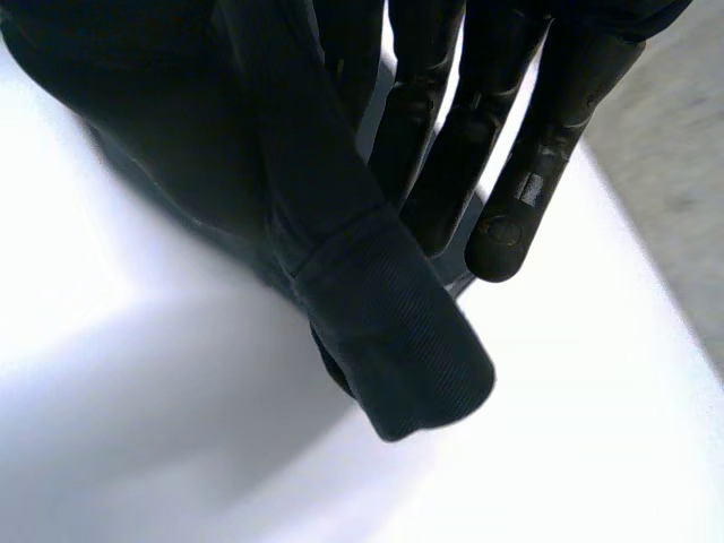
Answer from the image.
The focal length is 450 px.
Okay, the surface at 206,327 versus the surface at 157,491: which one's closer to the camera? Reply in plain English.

The surface at 206,327 and the surface at 157,491 differ in depth, and the closer of them is the surface at 157,491.

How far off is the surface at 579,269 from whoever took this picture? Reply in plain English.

The surface at 579,269 lies at roughly 530 mm from the camera.

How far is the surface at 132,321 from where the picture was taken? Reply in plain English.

The camera sees the surface at 132,321 at a depth of 270 mm.

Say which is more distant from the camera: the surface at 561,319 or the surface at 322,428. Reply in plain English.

Comparing how far the surface at 561,319 and the surface at 322,428 are from the camera, the farther is the surface at 561,319.

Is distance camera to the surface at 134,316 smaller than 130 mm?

No.

